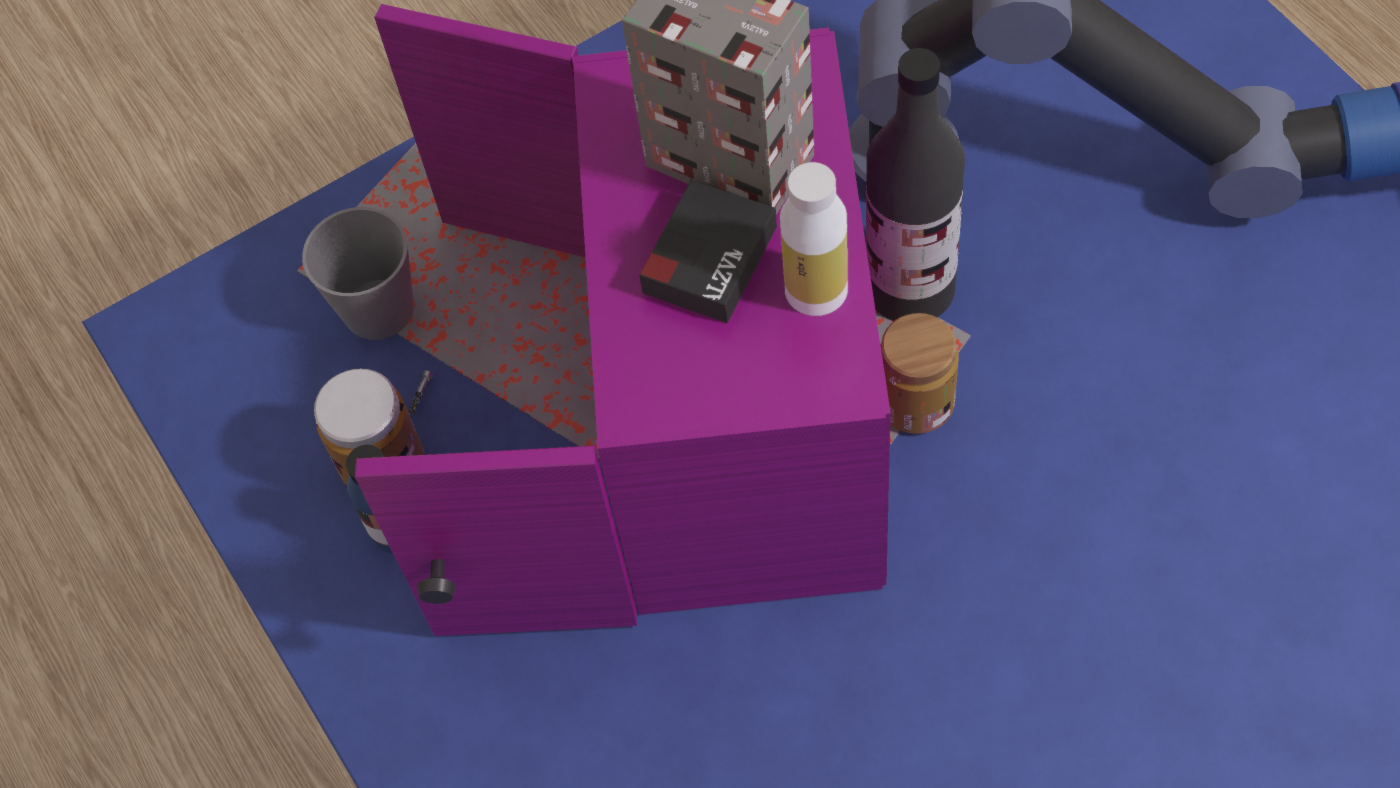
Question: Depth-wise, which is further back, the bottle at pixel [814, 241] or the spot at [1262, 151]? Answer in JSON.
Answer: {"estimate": "spot at [1262, 151]"}

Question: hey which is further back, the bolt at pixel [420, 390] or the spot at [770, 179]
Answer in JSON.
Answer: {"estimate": "bolt at pixel [420, 390]"}

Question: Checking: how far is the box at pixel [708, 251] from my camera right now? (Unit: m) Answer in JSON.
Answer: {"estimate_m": 1.35}

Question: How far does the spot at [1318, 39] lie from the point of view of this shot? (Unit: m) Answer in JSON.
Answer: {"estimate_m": 2.90}

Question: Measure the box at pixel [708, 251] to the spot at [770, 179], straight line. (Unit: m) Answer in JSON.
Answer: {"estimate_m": 0.06}

